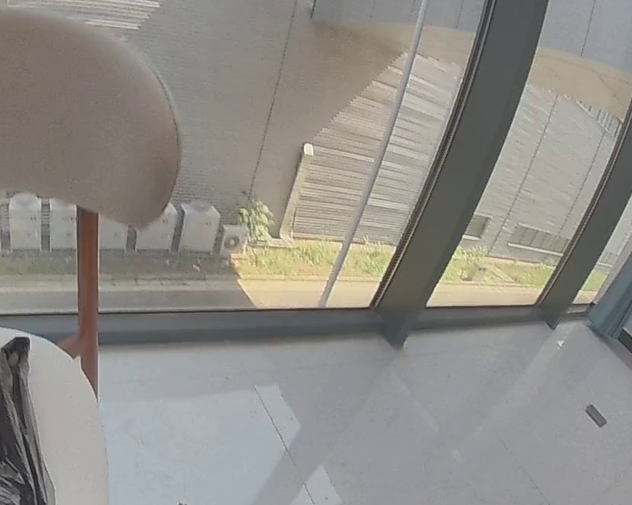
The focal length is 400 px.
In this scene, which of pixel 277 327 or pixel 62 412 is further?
pixel 277 327

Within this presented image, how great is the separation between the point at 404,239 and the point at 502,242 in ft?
2.355

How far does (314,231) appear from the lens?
1245mm

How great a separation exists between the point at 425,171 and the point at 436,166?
46 mm

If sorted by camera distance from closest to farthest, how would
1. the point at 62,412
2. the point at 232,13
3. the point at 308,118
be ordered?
the point at 62,412 → the point at 232,13 → the point at 308,118

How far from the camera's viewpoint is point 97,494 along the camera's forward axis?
0.270 m

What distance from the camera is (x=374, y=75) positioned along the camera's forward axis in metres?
1.116

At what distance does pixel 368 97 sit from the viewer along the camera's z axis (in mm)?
1140

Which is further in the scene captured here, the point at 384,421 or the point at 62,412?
the point at 384,421

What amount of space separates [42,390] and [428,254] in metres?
1.312

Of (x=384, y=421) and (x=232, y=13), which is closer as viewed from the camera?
(x=232, y=13)

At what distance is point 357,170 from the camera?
123.3 cm

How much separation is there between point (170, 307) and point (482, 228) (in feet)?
4.458

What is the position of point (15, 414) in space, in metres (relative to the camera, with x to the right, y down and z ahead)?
(-0.255, 0.141, 0.259)

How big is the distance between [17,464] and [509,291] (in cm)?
236.3

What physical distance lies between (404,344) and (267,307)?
58.3 centimetres

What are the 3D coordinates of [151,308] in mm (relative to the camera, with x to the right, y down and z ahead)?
(-452, 153, 1038)

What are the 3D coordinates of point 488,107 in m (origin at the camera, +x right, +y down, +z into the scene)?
(0.557, -0.450, 1.272)

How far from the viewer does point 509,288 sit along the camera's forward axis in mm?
2205

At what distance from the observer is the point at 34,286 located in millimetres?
815

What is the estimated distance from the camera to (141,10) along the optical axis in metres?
0.717

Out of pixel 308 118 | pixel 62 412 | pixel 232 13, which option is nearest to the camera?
pixel 62 412

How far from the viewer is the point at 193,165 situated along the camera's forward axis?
0.937m
